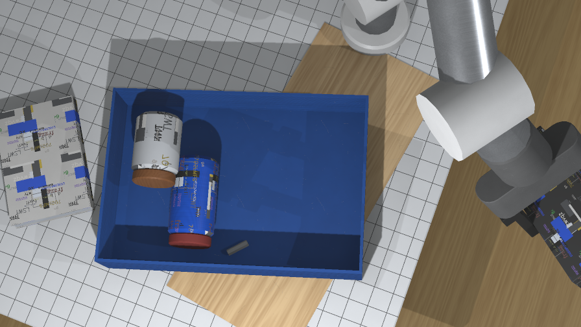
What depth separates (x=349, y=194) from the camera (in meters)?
1.356

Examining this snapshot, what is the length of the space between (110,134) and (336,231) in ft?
1.189

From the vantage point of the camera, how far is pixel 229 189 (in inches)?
54.03

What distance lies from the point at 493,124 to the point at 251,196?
54.4cm

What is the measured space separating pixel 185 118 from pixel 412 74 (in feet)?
1.174

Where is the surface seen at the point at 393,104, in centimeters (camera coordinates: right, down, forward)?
(15.8, -9.0, 138.8)

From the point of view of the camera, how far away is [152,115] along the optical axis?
4.247ft

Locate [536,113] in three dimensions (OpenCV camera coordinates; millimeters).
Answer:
(631, -129, 2323)

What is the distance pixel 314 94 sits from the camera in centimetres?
132.3

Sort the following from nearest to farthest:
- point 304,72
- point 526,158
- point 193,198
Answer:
point 526,158, point 193,198, point 304,72

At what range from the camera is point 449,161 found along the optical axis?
4.468 feet

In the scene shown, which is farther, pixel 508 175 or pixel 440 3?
pixel 508 175

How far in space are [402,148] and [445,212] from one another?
0.945 metres

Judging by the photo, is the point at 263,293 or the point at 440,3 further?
the point at 263,293

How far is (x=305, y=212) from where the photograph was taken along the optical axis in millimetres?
1355

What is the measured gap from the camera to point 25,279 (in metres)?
1.367

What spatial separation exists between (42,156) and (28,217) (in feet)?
0.312

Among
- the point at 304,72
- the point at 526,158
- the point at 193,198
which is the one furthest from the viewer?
the point at 304,72

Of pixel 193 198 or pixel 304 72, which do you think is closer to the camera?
pixel 193 198

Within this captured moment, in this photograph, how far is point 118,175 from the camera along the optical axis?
138.0 centimetres

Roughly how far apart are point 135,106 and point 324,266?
0.387 meters

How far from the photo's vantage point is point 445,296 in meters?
2.227

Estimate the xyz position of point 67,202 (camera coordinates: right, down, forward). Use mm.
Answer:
(-336, 58, 1367)
